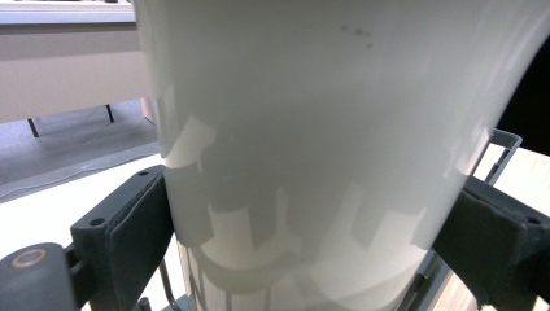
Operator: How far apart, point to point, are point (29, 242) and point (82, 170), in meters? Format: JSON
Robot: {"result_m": 1.47}
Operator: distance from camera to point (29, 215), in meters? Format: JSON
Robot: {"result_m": 0.25}
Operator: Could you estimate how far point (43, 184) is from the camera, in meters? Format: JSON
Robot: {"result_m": 1.32}
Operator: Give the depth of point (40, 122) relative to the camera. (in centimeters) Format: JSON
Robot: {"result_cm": 188}
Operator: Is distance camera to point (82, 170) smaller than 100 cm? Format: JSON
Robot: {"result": false}
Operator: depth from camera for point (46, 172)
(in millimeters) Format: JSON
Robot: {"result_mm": 1404}
